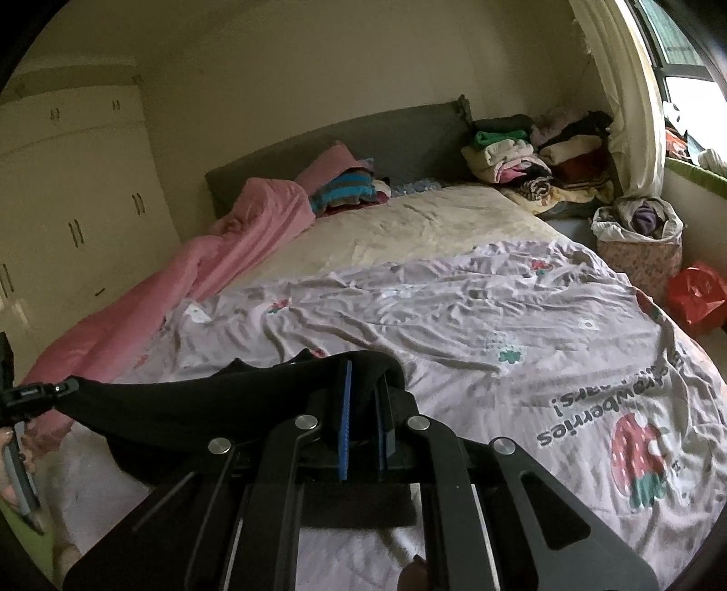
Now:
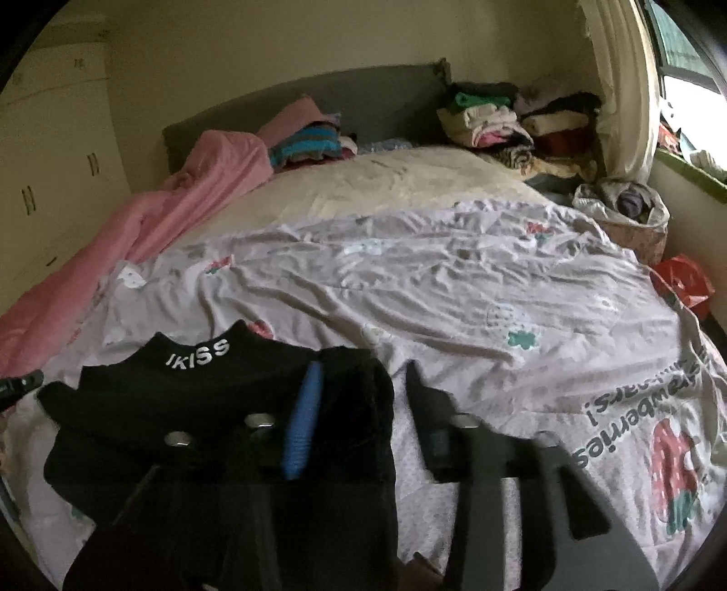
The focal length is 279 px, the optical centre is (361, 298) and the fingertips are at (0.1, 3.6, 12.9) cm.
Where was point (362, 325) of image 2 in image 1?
[394, 350]
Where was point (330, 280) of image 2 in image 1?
[371, 319]
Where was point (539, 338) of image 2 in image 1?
[523, 355]
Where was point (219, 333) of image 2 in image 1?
[288, 359]
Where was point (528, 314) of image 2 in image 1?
[518, 338]
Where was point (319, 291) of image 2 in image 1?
[363, 327]
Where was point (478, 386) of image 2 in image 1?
[472, 388]
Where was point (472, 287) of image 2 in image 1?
[478, 320]
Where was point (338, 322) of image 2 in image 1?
[377, 349]
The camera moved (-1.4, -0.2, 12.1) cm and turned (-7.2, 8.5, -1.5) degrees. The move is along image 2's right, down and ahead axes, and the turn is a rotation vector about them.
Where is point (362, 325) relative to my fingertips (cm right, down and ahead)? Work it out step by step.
In image 1: (394, 350)
Lens distortion: too large to triangulate
Depth by eye ≈ 28.4 cm
Right of the camera = (x − centre x) × depth / focal length = (362 − 361) × 28.4 / 279 = 0.1 cm
Down from the camera = (y − centre y) × depth / focal length = (325 − 298) × 28.4 / 279 = 2.7 cm
From the fingertips = (right, down, depth) − fingertips = (0.1, 2.7, 28.4) − (0.1, 3.6, 12.9) = (0.0, -0.9, 15.5) cm
Between the fingers? no
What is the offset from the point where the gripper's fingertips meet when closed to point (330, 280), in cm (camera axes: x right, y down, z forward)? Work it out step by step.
In image 1: (371, 319)
Lens distortion: small
Corrected for the turn = (371, 319) rotated by (7.2, -8.5, 1.5) degrees = (329, 284)
Disparity in y = 284 − 280 = 4 px, too small to triangulate
Depth by eye ≈ 37.3 cm
Right of the camera = (x − centre x) × depth / focal length = (330 − 361) × 37.3 / 279 = -4.1 cm
Down from the camera = (y − centre y) × depth / focal length = (280 − 298) × 37.3 / 279 = -2.4 cm
From the fingertips = (right, down, depth) − fingertips = (-4.1, -2.4, 37.3) − (0.1, 3.6, 12.9) = (-4.2, -6.0, 24.4) cm
Between the fingers? no
